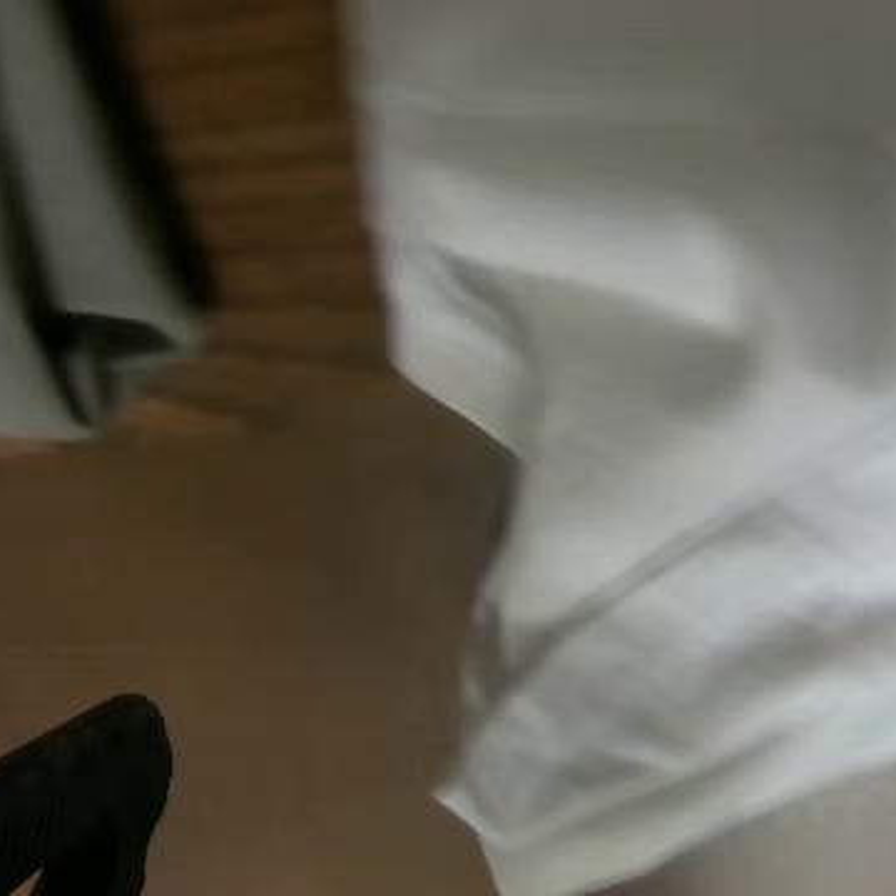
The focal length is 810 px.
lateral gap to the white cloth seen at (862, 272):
6.8 cm to the right.
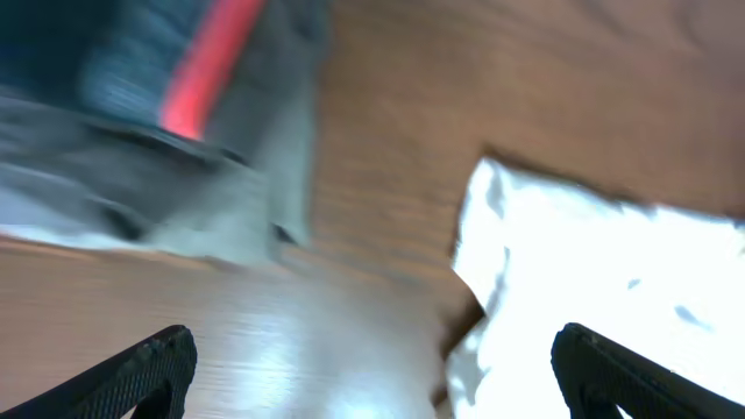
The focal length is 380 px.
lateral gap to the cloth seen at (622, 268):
21.3 cm to the right.
